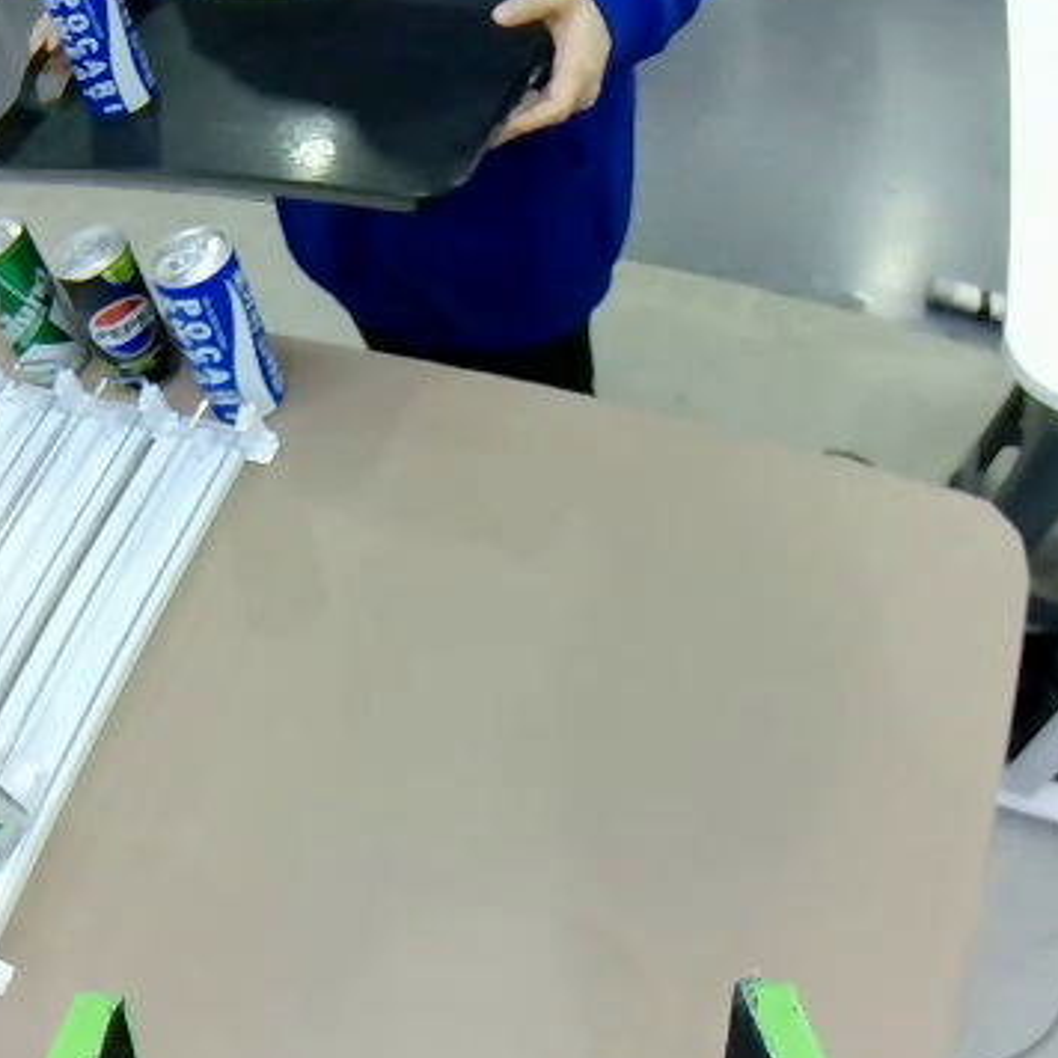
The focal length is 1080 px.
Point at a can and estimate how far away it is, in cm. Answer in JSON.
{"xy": [206, 301], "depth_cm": 59.5}
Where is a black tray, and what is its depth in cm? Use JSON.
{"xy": [313, 81], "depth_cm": 60.3}
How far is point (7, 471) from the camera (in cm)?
69.4
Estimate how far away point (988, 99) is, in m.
2.09
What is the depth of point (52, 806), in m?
0.58
